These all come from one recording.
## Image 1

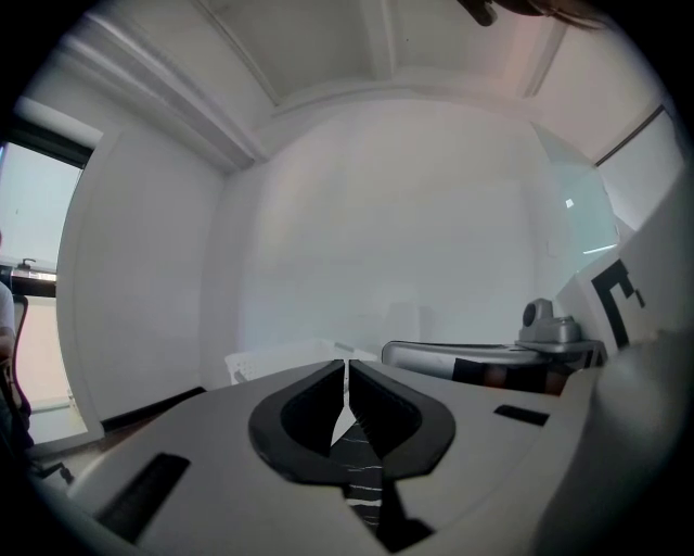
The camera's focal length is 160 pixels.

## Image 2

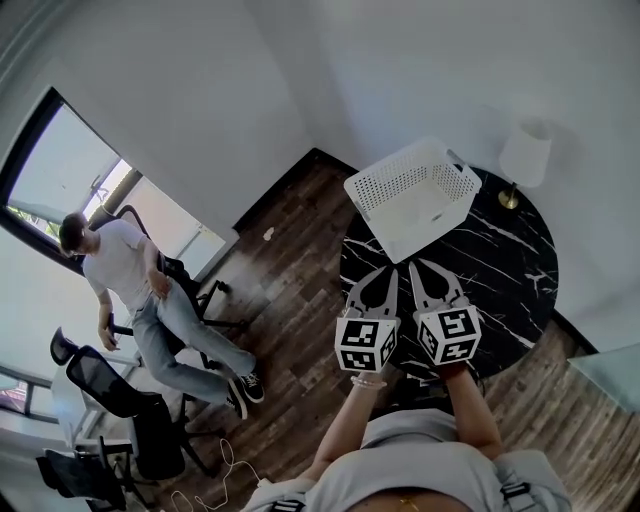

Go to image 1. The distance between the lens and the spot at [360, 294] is 74.5 cm.
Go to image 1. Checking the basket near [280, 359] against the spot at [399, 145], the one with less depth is the basket near [280, 359].
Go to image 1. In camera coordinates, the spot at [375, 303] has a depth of 72.4 cm.
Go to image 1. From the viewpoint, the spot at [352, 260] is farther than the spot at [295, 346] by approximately 26.1 cm.
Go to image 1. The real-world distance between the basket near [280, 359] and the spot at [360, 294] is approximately 42.9 cm.
